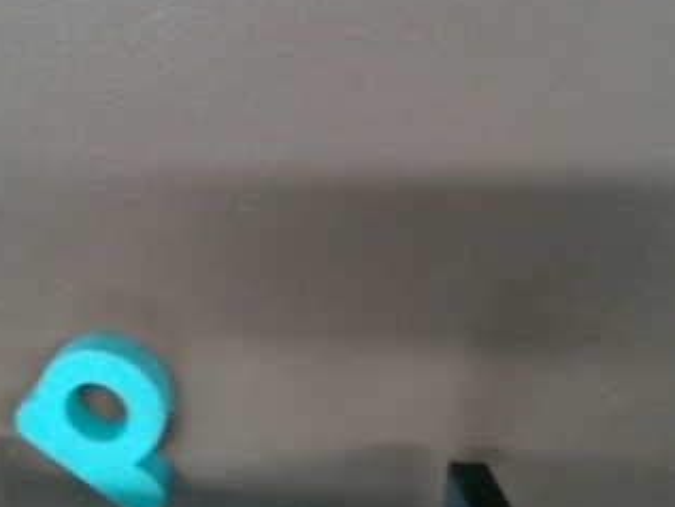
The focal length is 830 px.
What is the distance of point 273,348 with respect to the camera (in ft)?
0.51

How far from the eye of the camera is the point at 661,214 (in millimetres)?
152

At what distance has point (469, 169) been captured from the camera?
5.85 inches

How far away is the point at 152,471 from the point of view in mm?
155

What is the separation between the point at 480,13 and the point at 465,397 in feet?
0.23

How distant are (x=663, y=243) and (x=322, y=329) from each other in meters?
0.06

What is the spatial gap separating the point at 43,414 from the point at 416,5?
9.9 cm

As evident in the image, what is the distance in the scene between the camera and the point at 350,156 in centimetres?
14.7

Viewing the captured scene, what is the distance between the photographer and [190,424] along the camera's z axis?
0.16 meters

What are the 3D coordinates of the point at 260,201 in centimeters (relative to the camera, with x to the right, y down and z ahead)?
(-1.4, -1.0, 14.9)

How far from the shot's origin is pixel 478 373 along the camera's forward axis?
158 mm

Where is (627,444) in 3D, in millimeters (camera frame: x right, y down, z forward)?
(54, 35, 162)

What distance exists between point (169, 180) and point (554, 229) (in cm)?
7.0

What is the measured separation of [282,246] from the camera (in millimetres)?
151

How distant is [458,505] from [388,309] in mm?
35

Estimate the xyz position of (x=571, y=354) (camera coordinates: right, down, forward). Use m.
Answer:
(0.043, 0.018, 0.158)

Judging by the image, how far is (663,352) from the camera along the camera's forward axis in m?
0.16

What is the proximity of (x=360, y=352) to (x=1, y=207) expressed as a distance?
0.07 metres
